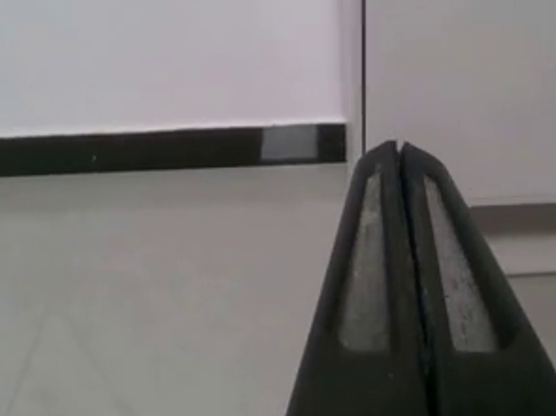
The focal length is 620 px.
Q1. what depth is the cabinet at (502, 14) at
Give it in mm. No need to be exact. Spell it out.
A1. four hundred sixty-three millimetres

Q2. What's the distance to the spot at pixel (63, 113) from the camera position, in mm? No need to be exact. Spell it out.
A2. seven hundred ninety-five millimetres

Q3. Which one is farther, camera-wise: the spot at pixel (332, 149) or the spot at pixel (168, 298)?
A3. the spot at pixel (332, 149)

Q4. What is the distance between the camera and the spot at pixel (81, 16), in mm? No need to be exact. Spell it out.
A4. seven hundred fourteen millimetres

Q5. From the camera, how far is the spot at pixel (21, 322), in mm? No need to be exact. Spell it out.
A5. six hundred ninety-two millimetres

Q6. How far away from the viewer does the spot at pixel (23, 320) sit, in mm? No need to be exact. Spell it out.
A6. six hundred ninety-four millimetres

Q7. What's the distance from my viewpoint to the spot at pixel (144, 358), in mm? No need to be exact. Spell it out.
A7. six hundred forty-eight millimetres

